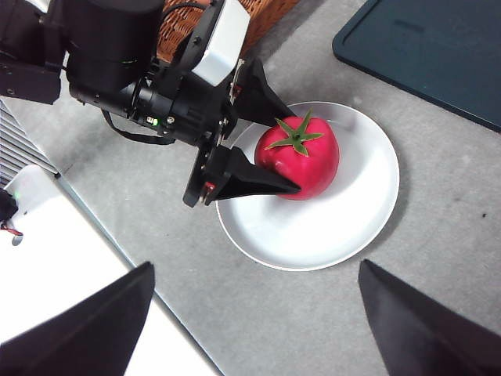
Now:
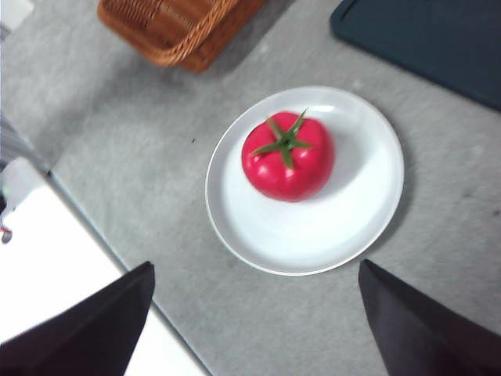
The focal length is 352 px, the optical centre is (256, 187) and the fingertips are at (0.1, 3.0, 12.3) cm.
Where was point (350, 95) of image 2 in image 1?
[350, 109]
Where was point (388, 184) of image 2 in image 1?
[386, 187]
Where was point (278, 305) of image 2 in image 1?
[282, 301]
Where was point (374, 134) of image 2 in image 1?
[373, 143]
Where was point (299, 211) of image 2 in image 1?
[304, 211]
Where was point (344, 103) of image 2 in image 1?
[345, 116]
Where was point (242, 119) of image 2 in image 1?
[252, 127]
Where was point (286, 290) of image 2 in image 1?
[290, 286]
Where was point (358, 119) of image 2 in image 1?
[358, 130]
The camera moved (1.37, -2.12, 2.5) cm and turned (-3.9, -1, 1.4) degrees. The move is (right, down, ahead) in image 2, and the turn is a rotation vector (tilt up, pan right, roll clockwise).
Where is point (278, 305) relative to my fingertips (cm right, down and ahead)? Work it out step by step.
Match in image 1: (282, 301)
Lens distortion: small
Without the rotation = (282, 301) rotated by (3.9, 1, -1.4) degrees = (290, 274)
Shift in y = 274 - 305 = -31 px
Pixels from centre = 274 - 187 = 87 px
Depth = (focal length · move down - pixels from centre · move ahead) / shift = (352 · (-2.12) - 87 · 2.5) / (-31) = (-746.24 - 217.5) / (-31) = -963.74 / (-31) = 31.1 cm
Right of the camera = (x - centre x) · depth / focal length = (278 - 256) · 31.1 / 352 = 1.9 cm
Down from the camera = (y - centre y) · depth / focal length = (305 - 187) · 31.1 / 352 = 10.4 cm
Offset = (right, down, depth) - fingertips = (1.9, 10.4, 31.1) - (0.1, 3.0, 12.3) = (1.8, 7.4, 18.8) cm
Between the fingers? no
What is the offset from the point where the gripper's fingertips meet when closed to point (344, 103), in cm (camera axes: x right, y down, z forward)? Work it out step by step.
Match in image 1: (345, 116)
Lens distortion: small
Without the rotation = (345, 116) rotated by (3.9, 1, -1.4) degrees = (351, 88)
Shift in y = 88 - 103 = -15 px
Pixels from centre = 88 - 187 = -99 px
Depth = (focal length · move down - pixels from centre · move ahead) / shift = (352 · (-2.12) - (-99) · 2.5) / (-15) = (-746.24 - (-247.5)) / (-15) = -498.74 / (-15) = 33.2 cm
Right of the camera ≈ 8.2 cm
Down from the camera ≈ -7.8 cm
Offset = (right, down, depth) - fingertips = (8.2, -7.8, 33.2) - (0.1, 3.0, 12.3) = (8.1, -10.8, 20.9) cm
Between the fingers? no
